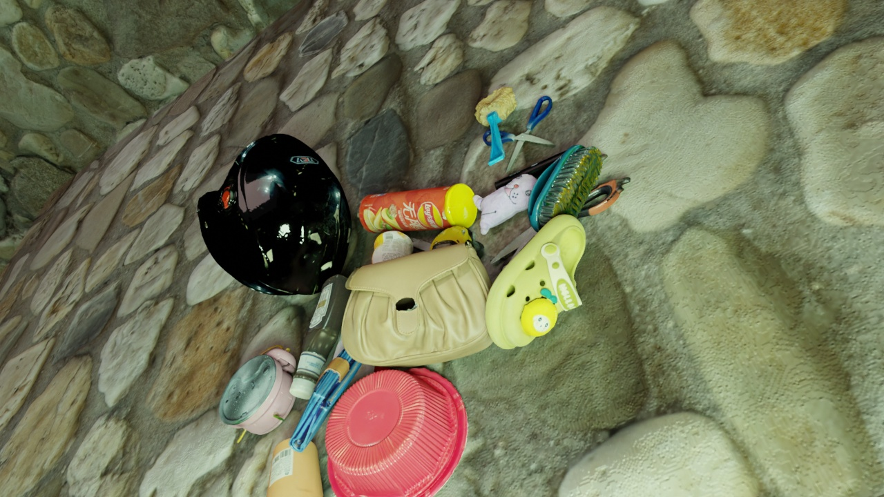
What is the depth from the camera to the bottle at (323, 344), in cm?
98.7
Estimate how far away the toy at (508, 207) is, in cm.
94.1
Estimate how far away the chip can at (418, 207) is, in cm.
104.0
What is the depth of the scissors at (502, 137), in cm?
105.5
